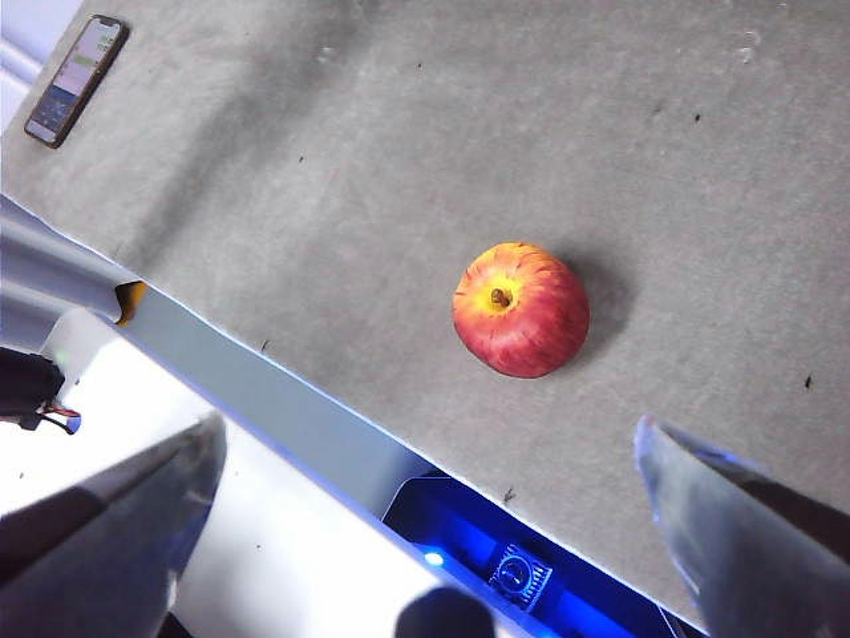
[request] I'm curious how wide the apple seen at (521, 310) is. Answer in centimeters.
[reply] About 7.4 centimeters
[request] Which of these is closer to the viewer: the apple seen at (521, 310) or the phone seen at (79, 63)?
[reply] The apple
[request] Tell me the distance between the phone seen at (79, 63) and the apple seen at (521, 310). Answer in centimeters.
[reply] About 65.7 centimeters
